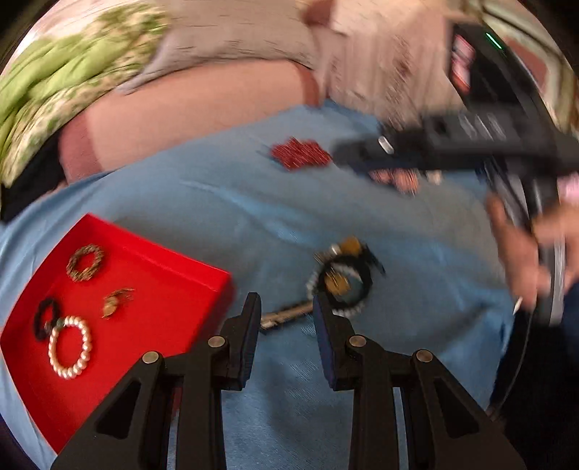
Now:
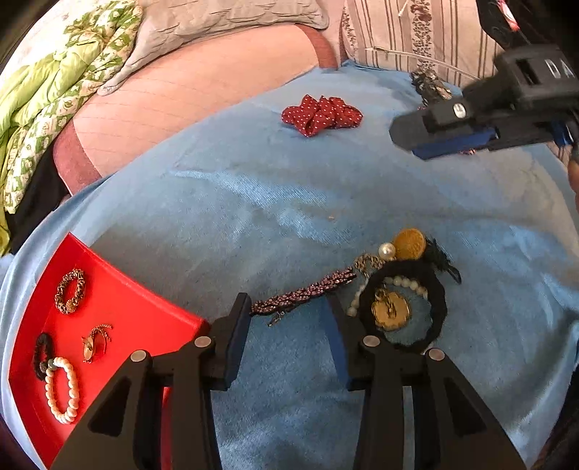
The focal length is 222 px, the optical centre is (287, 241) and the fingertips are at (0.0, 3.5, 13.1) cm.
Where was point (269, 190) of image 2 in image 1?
[259, 205]
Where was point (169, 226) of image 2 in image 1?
[181, 221]
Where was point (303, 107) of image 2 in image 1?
[288, 147]
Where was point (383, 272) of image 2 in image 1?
[332, 260]
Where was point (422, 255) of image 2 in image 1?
[358, 254]
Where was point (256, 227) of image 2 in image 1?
[250, 229]
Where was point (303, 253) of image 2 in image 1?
[283, 250]
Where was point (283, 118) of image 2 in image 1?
[272, 153]
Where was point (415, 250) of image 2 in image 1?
[354, 250]
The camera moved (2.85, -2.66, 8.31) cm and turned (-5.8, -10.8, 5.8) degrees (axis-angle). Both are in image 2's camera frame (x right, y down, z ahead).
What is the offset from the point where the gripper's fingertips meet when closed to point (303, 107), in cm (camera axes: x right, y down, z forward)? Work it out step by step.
Match in image 1: (288, 147)
Lens distortion: too large to triangulate
Estimated depth ≈ 24.8 cm
Right of the camera ≈ 2.0 cm
Down from the camera ≈ -17.2 cm
From the fingertips = (right, down, depth) - fingertips = (2.0, -17.2, 24.8) - (0.0, 3.5, 13.1) = (2.0, -20.7, 11.7) cm
Would the fingertips close on that exact spot? no
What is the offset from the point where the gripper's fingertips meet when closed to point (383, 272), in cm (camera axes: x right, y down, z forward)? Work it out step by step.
Match in image 1: (332, 260)
Lens distortion: small
With the camera's turn undone = (332, 260) rotated by (5.8, 10.8, -5.8) degrees = (378, 231)
Disparity in y = 231 - 272 = -41 px
Pixels from centre = 231 - 241 = -10 px
Depth = (focal length × move down - pixels from centre × move ahead) / disparity = (222 × (-2.66) - (-10) × 8.31) / (-41) = (-590.52 - (-83.1)) / (-41) = -507.42 / (-41) = 12.4 cm
Right of the camera ≈ 5.7 cm
Down from the camera ≈ 1.9 cm
From the fingertips = (right, down, depth) - fingertips = (5.7, 1.9, 12.4) - (0.0, 3.5, 13.1) = (5.7, -1.6, -0.7) cm
Would the fingertips close on that exact spot? no
